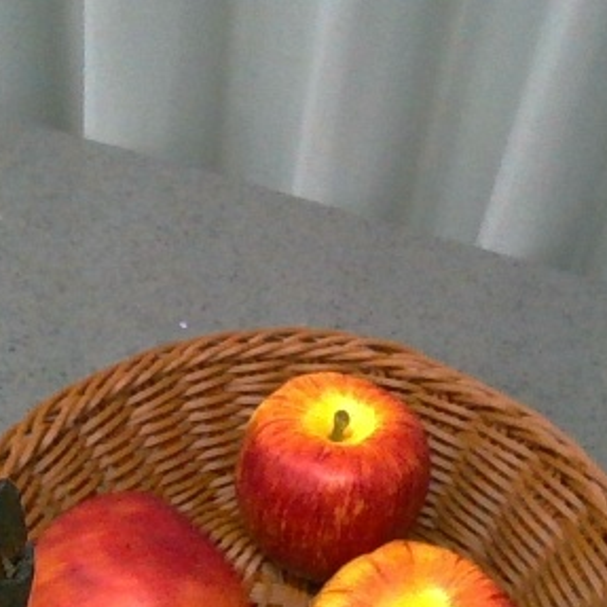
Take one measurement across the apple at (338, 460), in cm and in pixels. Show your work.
Actual span ≈ 7.1 cm
Edges: (244, 515), (417, 416)
Apparent span = sqrt((417 - 244)^2 + (515 - 416)^2) = 199 px
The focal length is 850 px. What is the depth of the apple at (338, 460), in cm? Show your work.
Depth = focal length * actual span / apparent span = 850 * 7.1 / 199 = 30.3 cm
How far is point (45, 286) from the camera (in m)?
0.483
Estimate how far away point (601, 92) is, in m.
0.509
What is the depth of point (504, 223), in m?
0.567
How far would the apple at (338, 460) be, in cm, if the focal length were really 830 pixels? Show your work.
Depth = focal length * actual span / apparent span = 830 * 7.1 / 199 = 29.6 cm
